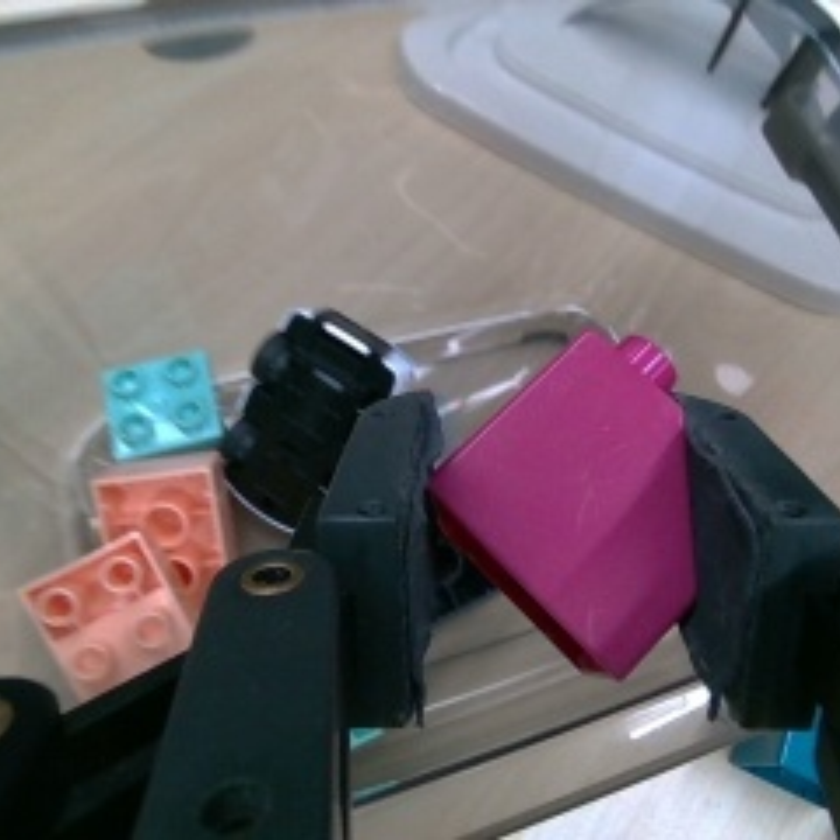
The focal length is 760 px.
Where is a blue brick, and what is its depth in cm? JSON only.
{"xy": [159, 390], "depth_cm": 23.2}
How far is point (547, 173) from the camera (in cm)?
31.5
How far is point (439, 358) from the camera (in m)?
0.28
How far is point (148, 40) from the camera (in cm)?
15.9
